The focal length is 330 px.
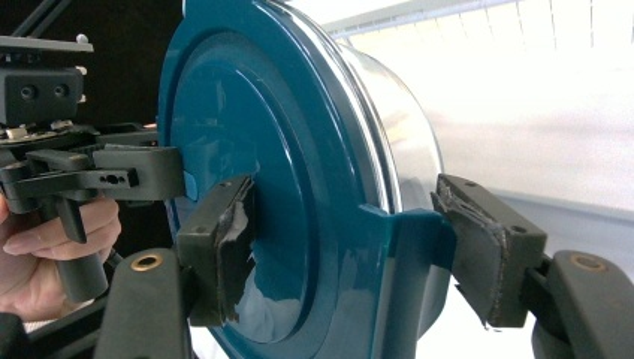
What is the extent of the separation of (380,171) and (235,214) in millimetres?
35

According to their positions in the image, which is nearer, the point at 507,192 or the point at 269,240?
the point at 269,240

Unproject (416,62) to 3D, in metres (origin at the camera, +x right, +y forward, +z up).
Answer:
(0.130, 0.420, 0.152)

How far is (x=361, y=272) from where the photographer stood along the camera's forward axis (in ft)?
0.22

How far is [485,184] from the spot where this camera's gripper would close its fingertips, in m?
0.22

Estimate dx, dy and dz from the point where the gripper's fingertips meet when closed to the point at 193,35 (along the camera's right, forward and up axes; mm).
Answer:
(-54, 5, 59)

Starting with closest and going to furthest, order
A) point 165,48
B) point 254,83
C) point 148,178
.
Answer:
point 254,83, point 148,178, point 165,48

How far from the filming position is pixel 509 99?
31.1 centimetres

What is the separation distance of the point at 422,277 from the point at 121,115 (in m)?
1.27

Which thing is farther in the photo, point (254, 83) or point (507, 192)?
point (507, 192)

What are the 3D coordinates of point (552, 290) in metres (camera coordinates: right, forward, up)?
(0.044, 0.060, -0.021)

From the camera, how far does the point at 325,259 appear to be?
0.258 feet

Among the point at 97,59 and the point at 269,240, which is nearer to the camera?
the point at 269,240

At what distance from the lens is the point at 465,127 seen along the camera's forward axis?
1.065 feet

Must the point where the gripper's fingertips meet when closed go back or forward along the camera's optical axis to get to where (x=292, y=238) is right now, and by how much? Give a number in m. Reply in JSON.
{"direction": "back", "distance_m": 0.028}

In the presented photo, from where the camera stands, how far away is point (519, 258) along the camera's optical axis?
2.54 inches

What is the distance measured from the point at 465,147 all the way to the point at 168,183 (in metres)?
0.27

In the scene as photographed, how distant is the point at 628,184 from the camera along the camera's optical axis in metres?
0.22

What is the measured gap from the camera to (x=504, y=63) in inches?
13.17

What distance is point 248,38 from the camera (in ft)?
0.29

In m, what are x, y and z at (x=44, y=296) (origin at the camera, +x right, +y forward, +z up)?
(-0.185, 0.220, -0.080)

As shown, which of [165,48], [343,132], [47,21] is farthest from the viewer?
[165,48]

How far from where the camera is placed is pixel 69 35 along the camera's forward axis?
0.92 m

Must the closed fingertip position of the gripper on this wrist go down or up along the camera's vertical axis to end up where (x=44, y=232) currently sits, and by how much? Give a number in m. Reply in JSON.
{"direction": "down", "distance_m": 0.024}

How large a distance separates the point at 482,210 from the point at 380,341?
0.04 metres

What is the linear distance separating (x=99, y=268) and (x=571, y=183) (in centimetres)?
34.8

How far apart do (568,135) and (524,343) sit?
0.17 m
